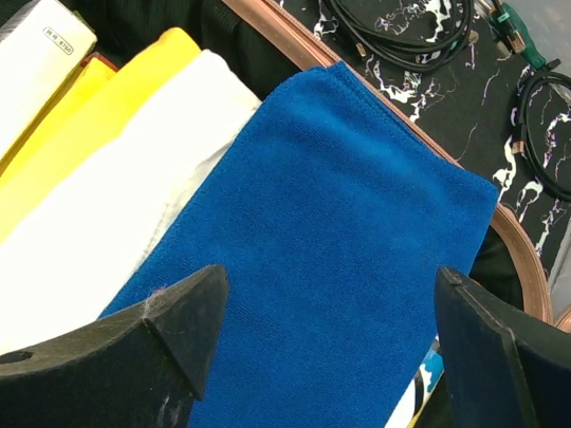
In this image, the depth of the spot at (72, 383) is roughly 72 mm.
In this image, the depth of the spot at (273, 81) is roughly 288 mm.
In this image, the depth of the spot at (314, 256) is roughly 241 mm.
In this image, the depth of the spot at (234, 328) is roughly 226 mm.
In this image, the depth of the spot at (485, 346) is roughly 89 mm.
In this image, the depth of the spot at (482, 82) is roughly 453 mm.
